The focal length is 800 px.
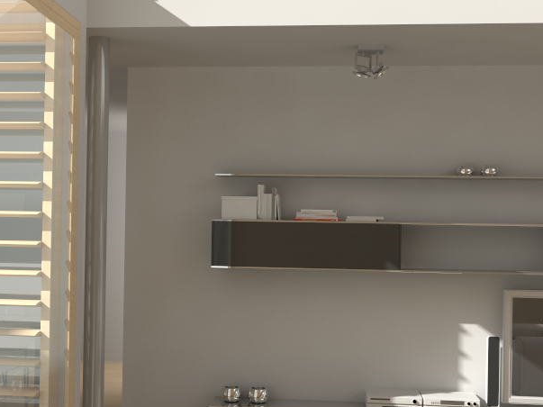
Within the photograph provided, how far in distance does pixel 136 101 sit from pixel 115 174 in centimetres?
398

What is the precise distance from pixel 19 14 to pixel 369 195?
106 inches

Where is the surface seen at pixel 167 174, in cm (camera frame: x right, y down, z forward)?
(-71, -20, 545)

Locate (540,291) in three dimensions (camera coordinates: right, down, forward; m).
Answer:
(1.72, 0.56, 5.16)

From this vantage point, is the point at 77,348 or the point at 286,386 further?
the point at 286,386

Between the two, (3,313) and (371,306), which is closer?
(3,313)

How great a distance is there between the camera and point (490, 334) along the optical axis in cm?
526

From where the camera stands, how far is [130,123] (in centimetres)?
548

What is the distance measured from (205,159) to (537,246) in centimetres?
226

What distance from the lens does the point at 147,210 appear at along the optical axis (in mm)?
5453

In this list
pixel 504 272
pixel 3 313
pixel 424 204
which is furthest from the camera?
pixel 424 204

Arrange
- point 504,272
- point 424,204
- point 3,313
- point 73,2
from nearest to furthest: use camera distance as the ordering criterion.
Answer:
point 3,313
point 73,2
point 504,272
point 424,204

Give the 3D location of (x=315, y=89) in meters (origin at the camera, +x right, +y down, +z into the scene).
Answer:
(0.29, -0.76, 5.40)

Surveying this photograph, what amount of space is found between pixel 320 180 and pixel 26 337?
7.99ft

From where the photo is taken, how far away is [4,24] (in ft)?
10.8

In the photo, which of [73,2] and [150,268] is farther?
[150,268]

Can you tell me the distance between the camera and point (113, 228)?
933cm

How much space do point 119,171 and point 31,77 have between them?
580 centimetres

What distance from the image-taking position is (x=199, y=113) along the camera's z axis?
545cm

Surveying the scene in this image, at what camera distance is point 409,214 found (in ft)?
17.5

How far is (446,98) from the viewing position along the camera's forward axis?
17.5 ft

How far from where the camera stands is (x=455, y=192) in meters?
5.31

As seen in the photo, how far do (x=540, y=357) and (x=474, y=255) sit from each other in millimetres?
769
